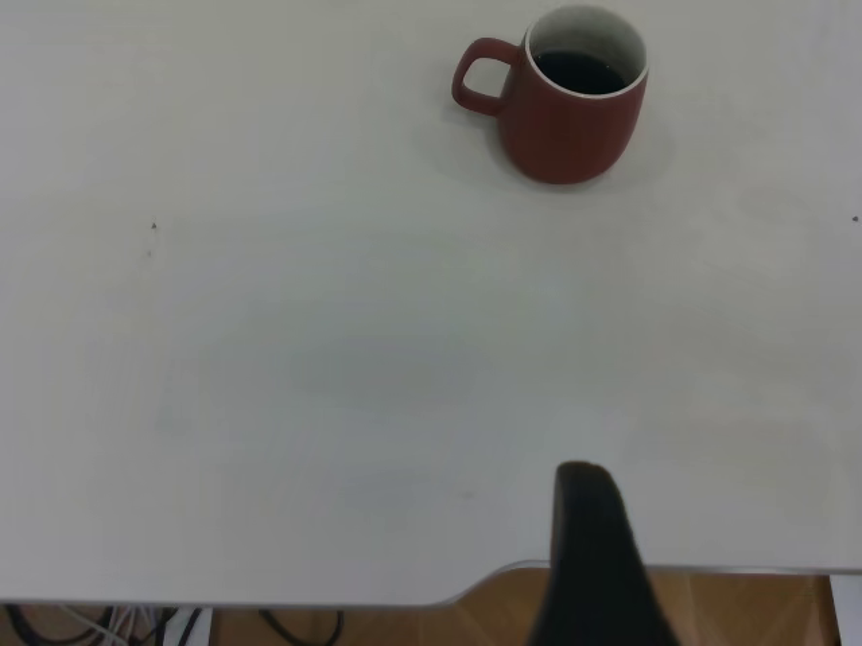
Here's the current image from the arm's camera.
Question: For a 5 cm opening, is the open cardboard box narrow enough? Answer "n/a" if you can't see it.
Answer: n/a

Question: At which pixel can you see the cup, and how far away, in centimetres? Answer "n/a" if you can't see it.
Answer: <571, 120>, 52.1 cm

